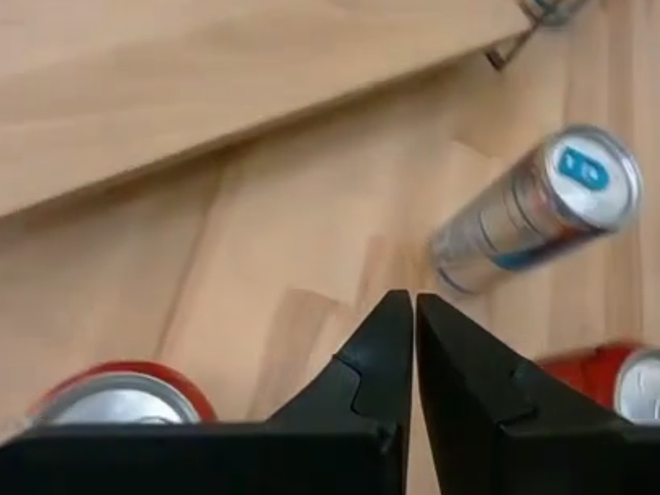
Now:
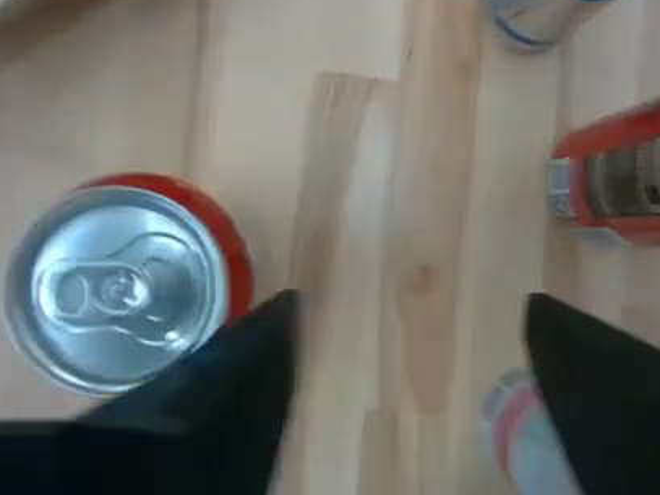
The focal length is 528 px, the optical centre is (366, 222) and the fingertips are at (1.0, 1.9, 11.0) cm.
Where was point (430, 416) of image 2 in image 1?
out of view
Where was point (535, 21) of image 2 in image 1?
[468, 277]
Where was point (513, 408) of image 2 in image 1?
out of view
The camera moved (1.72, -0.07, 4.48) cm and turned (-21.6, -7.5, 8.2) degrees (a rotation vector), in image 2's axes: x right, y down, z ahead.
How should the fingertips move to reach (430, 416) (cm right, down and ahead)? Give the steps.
Same point in image 1: out of view, so can't triangulate
Estimated depth ≈ 26.9 cm
Right of the camera = (x - centre x) × depth / focal length = (430 - 366) × 26.9 / 528 = 3.3 cm
Down from the camera = (y - centre y) × depth / focal length = (416 - 222) × 26.9 / 528 = 9.9 cm
From the fingertips = (right, down, depth) - fingertips = (3.3, 9.9, 26.9) - (1.0, 1.9, 11.0) = (2.3, 8.0, 15.9) cm
Is that point where the fingertips would close? no
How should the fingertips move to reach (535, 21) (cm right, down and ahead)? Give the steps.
Same point in image 1: (468, 277)
Lens distortion: small, but the shift is too small to rely on once the turn is undone
Estimated depth ≈ 24.4 cm
Right of the camera = (x - centre x) × depth / focal length = (535 - 366) × 24.4 / 528 = 7.8 cm
Down from the camera = (y - centre y) × depth / focal length = (21 - 222) × 24.4 / 528 = -9.3 cm
From the fingertips = (right, down, depth) - fingertips = (7.8, -9.3, 24.4) - (1.0, 1.9, 11.0) = (6.8, -11.2, 13.4) cm
Is that point where the fingertips would close? no
